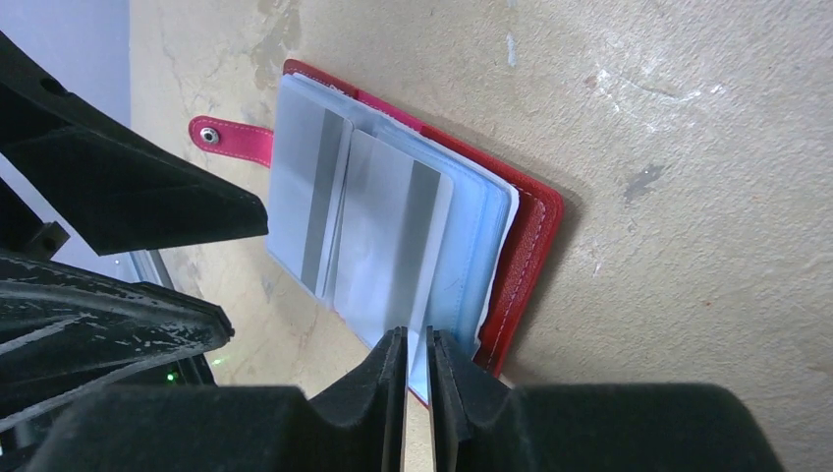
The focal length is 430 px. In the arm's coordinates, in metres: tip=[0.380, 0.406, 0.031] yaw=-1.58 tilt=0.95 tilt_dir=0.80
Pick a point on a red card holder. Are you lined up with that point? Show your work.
Red card holder: at (235, 140)
Going straight down, the gripper lands at: (428, 313)
Offset right in the image ≈ -0.141 m
Offset up in the image ≈ 0.062 m
Image right, in the arm's axes = (cos(yaw), sin(yaw)) = (cos(-1.58), sin(-1.58)) = (-0.009, -1.000)
Image up, in the arm's axes = (-sin(yaw), cos(yaw)) = (1.000, -0.009)
Move = offset right × image right + offset up × image up = -0.141 × (-0.009, -1.000) + 0.062 × (1.000, -0.009) = (0.063, 0.140) m
Goal = tip + move = (0.380, 0.406) + (0.063, 0.140) = (0.443, 0.546) m
Length of the move = √(0.063² + 0.140²) = 0.154 m
Lined up (within 0.02 m)? 0.154 ≥ 0.02, so no
